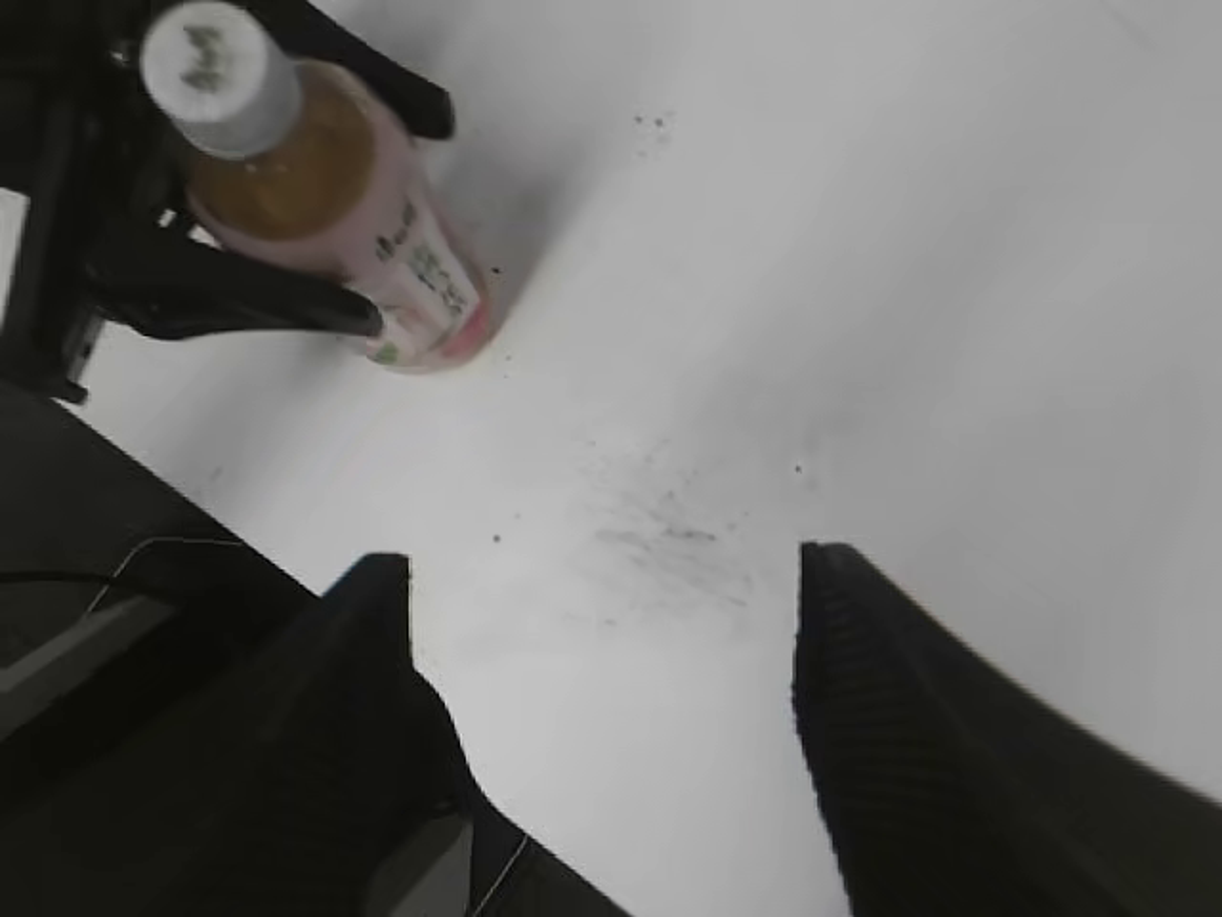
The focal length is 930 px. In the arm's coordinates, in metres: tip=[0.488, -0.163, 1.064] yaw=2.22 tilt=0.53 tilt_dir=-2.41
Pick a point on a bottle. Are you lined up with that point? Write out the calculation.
Bottle: at (327, 191)
Spot straight below the gripper: (624, 550)
Offset right in the image: about -0.073 m
Offset up in the image: about 0.097 m
Image right, in the arm's axes = (cos(yaw), sin(yaw)) = (cos(2.22), sin(2.22)) = (-0.605, 0.797)
Image up, in the arm's axes = (-sin(yaw), cos(yaw)) = (-0.797, -0.605)
Move = offset right * image right + offset up * image up = -0.073 * (-0.605, 0.797) + 0.097 * (-0.797, -0.605) = (-0.033, -0.117) m
New position = tip + move = (0.488, -0.163) + (-0.033, -0.117) = (0.455, -0.280) m
Distance to move = sqrt((-0.033)^2 + (-0.117)^2) = 0.122 m
Lined up (within 0.02 m)? 0.122 >= 0.02, so no
